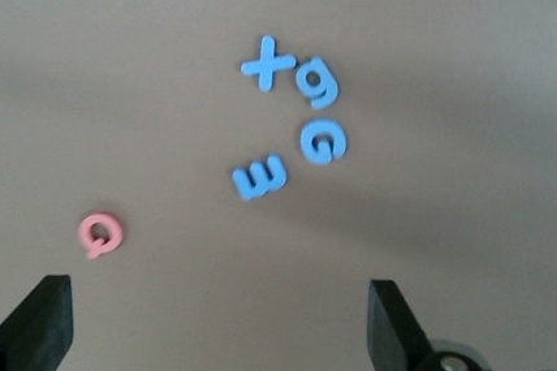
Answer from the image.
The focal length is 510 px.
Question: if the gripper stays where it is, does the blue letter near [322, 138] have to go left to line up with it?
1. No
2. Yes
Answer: 2

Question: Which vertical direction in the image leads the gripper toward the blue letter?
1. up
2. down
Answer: 1

